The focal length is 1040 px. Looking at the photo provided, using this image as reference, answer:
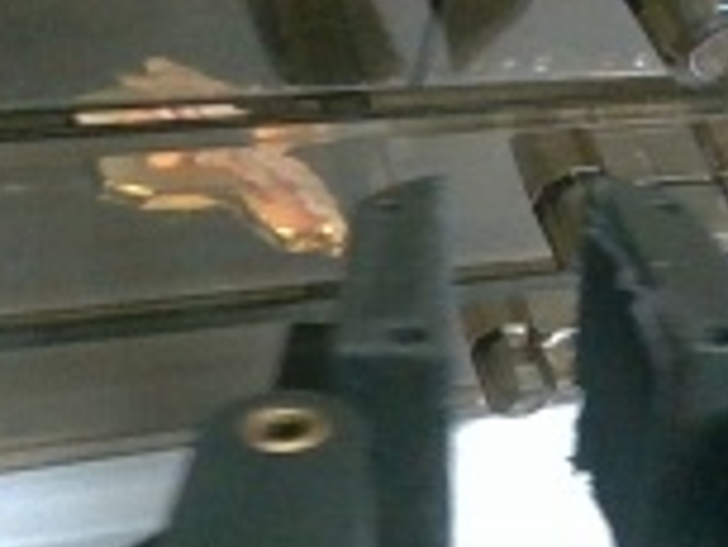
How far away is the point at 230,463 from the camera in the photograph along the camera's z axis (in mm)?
70

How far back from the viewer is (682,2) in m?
0.093

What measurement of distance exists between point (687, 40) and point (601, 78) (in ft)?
0.058

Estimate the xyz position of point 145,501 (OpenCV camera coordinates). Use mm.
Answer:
(-31, 32, 150)

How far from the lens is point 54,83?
9.5cm

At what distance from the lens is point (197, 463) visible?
70 mm

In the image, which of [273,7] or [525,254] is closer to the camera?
[273,7]

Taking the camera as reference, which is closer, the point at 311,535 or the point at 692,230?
the point at 311,535

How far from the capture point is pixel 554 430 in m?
0.167

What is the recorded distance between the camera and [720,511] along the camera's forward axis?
0.078 meters

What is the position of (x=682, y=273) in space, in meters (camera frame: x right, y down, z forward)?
(0.027, 0.000, 0.085)

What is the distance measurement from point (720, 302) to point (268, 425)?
3.7cm

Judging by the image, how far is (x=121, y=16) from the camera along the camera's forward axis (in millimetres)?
90

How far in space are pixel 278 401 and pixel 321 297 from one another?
4.5 cm

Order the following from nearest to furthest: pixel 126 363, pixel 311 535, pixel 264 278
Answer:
pixel 311 535, pixel 264 278, pixel 126 363

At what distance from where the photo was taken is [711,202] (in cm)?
12.3

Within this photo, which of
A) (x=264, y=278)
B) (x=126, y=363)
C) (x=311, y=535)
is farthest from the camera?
(x=126, y=363)

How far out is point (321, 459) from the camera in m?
0.070

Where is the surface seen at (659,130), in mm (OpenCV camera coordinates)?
(30, -14, 103)

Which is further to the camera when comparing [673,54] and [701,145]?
[701,145]

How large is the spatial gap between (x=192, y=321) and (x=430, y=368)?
5.5cm

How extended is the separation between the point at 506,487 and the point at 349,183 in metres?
0.080

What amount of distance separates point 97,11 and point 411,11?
2.8 centimetres
